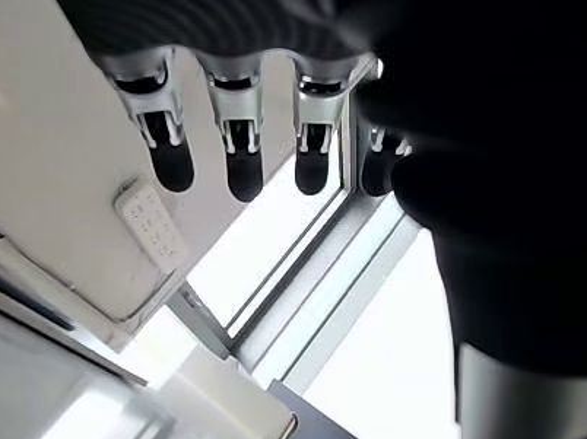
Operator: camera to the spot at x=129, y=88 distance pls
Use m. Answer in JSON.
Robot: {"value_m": 0.126}
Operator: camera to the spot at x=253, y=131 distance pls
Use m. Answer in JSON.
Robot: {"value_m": 0.171}
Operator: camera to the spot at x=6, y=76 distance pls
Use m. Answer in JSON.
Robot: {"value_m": 0.573}
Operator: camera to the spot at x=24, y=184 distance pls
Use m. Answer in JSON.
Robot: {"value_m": 0.633}
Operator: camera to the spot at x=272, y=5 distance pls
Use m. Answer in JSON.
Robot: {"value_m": 0.072}
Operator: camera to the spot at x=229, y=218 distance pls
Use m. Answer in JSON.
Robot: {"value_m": 1.047}
